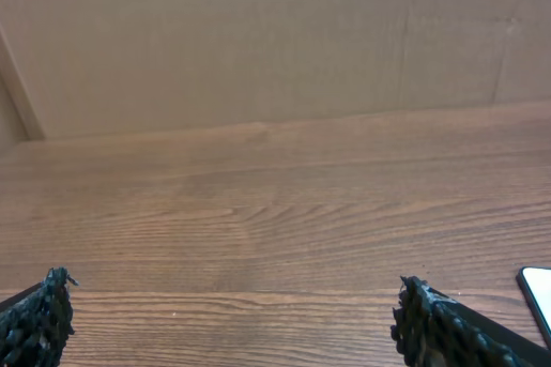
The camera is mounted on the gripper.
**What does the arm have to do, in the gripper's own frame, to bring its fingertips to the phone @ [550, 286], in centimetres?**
right 23.7, down 11.8, forward 12.7

